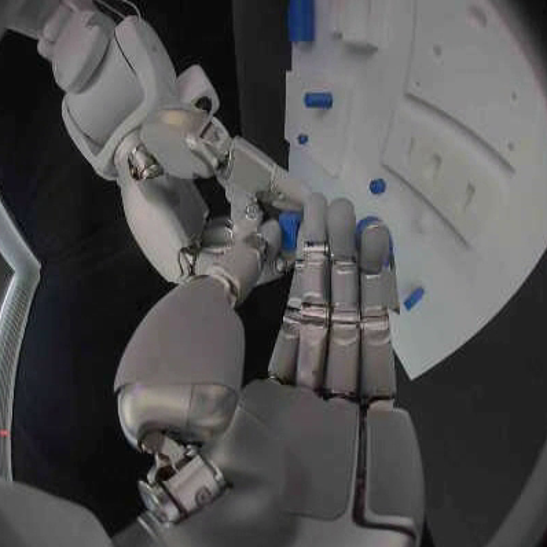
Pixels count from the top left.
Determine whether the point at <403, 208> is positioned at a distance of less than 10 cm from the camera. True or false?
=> false
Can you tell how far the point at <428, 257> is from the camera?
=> Roughly 15.6 cm from the viewpoint.
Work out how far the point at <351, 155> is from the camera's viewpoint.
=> It's about 21.0 cm away.
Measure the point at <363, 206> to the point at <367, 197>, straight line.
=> ~1.4 cm
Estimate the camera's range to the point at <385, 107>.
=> Roughly 14.4 cm.
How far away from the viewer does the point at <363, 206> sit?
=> About 22.3 cm.
